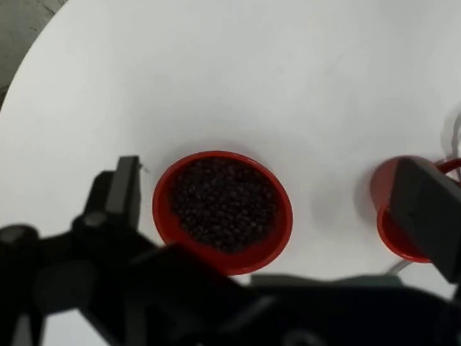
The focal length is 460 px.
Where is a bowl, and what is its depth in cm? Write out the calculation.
Position in the image: (242, 262)
Opposite edges: (160, 177), (287, 240)
Apparent span = sqrt((287 - 160)^2 + (240 - 177)^2) = 142 px
Physical span ≈ 16.2 cm
Distance = focal length * physical span / apparent span = 460 * 16.2 / 142 = 52.5 cm
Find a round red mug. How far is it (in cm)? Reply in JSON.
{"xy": [396, 244], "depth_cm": 47.5}
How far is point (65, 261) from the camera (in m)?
0.108
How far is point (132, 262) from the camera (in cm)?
9.4
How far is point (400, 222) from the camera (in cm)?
15.5
